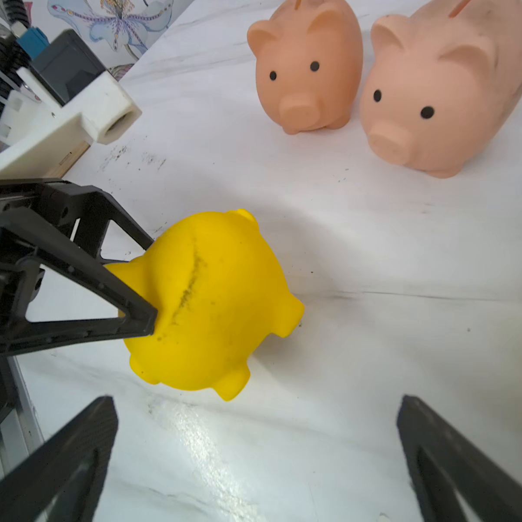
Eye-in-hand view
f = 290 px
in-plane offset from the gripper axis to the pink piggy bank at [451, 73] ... right 115 millimetres; up 98 millimetres
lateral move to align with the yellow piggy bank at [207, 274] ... left 27 millimetres
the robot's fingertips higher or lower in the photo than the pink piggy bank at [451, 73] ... lower
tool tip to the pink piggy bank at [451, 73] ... 203 millimetres
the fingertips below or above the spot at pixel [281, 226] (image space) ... below
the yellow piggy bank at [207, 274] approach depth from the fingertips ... 77 millimetres
